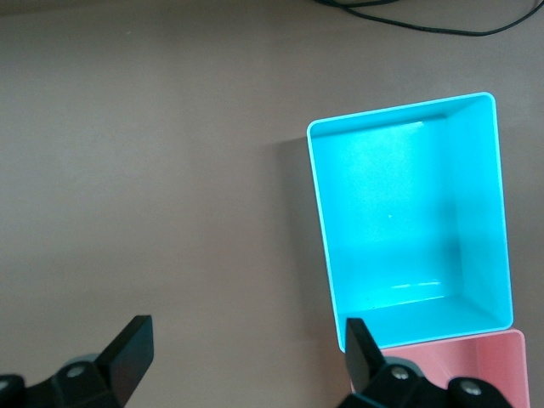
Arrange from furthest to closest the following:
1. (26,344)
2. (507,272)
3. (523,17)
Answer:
(26,344)
(523,17)
(507,272)

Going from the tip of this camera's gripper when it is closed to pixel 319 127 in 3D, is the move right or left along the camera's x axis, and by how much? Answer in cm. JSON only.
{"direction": "right", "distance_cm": 7.2}

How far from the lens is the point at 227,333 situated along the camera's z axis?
55.4cm

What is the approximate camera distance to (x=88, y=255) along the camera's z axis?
0.539 metres

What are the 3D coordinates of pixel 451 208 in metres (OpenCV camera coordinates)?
(0.288, 0.005, 0.529)

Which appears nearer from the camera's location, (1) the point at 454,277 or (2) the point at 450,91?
(2) the point at 450,91

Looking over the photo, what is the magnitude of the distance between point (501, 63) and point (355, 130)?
245 mm

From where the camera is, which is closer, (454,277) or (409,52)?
(409,52)

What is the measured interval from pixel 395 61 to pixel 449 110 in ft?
0.360

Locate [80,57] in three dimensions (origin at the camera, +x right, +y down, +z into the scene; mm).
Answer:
(-299, -229, 503)

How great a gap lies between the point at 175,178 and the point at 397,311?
0.417 m

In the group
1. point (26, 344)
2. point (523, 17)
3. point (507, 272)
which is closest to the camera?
point (507, 272)

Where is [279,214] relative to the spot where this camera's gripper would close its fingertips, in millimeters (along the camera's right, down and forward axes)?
(19, -45, 366)

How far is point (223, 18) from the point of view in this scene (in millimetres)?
495

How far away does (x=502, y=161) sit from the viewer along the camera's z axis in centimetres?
51.9

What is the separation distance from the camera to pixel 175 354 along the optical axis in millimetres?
558

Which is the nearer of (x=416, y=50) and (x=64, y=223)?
(x=416, y=50)

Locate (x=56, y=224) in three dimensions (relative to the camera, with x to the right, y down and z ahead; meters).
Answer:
(-0.356, 0.032, 0.533)

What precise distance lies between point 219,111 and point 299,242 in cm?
24.3

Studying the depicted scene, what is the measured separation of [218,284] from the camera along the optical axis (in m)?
0.544

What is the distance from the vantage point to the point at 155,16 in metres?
0.495

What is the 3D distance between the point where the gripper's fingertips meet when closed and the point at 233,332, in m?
0.424

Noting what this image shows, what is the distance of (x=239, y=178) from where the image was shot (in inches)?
20.58

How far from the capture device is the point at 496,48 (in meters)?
0.498

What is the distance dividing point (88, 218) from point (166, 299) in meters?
0.183

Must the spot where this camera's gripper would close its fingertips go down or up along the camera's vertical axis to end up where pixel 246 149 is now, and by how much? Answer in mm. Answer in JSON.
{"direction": "up", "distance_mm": 148}

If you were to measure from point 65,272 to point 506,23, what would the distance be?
80.1 cm
